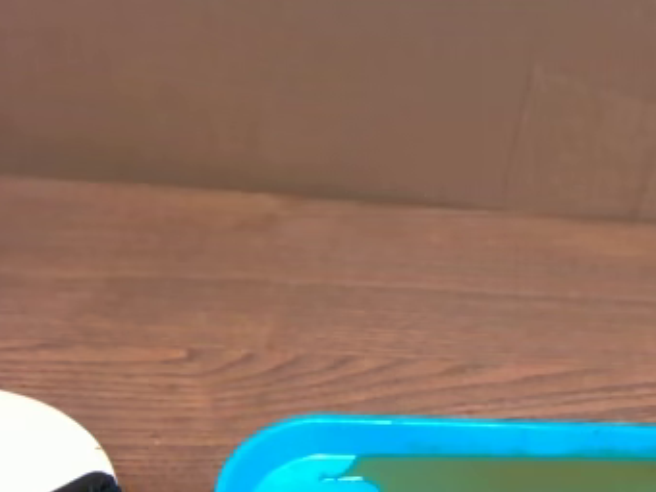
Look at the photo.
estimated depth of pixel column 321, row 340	41 centimeters
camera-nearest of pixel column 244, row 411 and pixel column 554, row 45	Pixel column 244, row 411
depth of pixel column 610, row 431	32 centimeters
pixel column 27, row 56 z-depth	59 centimeters
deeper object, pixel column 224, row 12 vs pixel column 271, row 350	Pixel column 224, row 12
